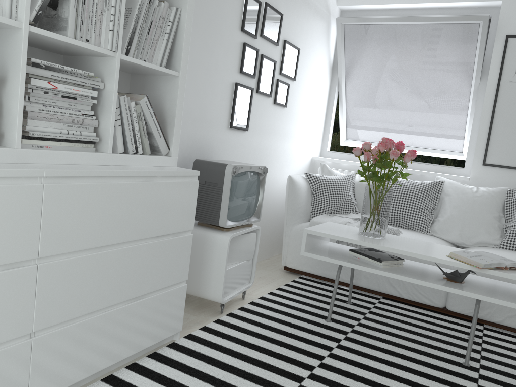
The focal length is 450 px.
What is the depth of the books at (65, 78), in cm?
161.3
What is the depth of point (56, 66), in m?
1.590
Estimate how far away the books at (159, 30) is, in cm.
198.7
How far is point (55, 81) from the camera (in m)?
1.598
